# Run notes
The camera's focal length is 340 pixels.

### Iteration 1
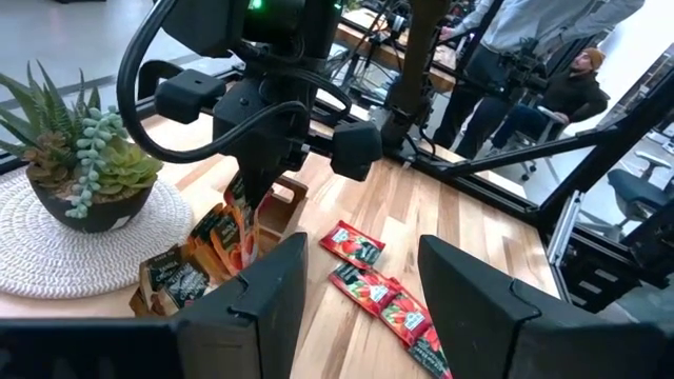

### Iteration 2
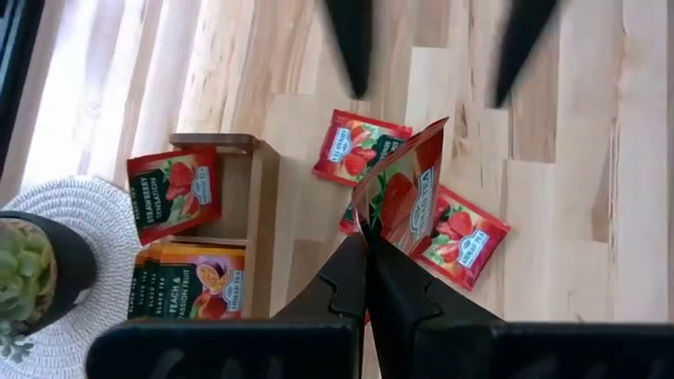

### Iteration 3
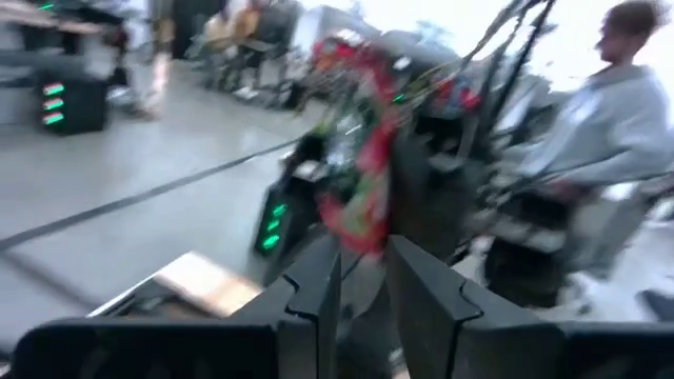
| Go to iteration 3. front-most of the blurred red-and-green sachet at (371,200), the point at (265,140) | The blurred red-and-green sachet at (371,200) |
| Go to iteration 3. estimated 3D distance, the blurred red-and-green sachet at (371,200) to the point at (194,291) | 23.5 inches |
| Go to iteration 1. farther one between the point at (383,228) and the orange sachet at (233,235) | The point at (383,228) |
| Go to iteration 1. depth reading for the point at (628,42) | 128.7 inches |
